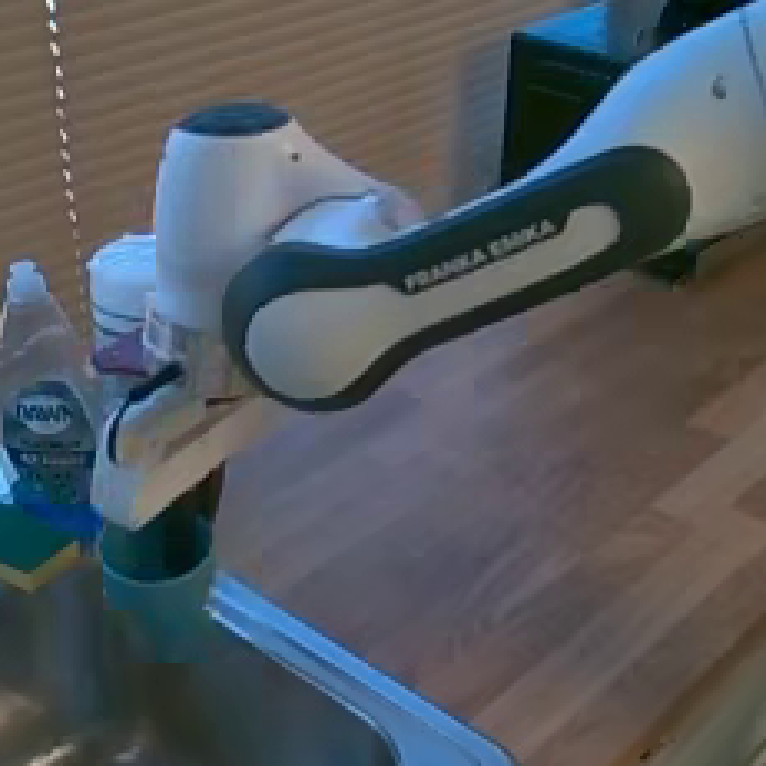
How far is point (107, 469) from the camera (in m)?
0.854
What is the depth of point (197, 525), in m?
0.962
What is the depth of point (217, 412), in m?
0.910
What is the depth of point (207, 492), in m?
0.956
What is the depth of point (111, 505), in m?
0.863
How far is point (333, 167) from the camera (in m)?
0.809
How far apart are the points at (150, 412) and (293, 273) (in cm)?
16.8
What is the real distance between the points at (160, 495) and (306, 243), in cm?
21.9
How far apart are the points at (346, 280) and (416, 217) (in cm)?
12.4
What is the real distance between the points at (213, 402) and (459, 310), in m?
0.226
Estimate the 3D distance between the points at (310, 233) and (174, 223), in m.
0.101
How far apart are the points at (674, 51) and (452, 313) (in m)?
0.180
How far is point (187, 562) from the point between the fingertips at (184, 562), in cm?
1.6
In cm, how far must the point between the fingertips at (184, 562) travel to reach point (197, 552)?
2.1
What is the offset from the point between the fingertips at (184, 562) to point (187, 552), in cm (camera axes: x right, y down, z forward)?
0.4, -1.0, -2.3
